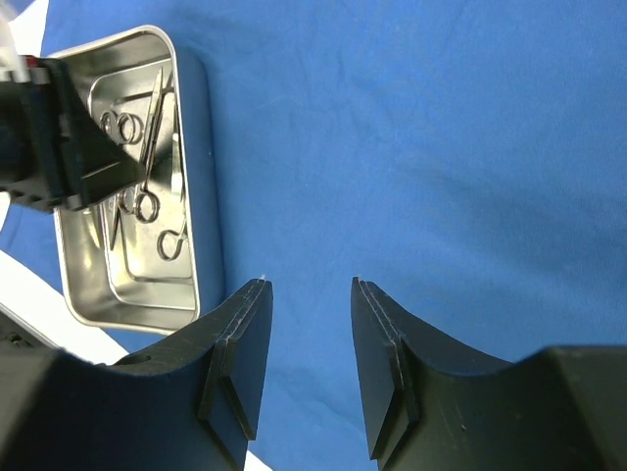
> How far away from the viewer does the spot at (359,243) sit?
about 27.7 cm
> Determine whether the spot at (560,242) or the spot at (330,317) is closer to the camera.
the spot at (560,242)
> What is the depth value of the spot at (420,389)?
about 5.5 cm
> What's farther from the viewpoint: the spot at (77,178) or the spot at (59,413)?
the spot at (77,178)
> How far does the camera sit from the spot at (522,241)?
about 23.4 cm
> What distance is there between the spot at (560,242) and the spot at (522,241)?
about 2.0 cm
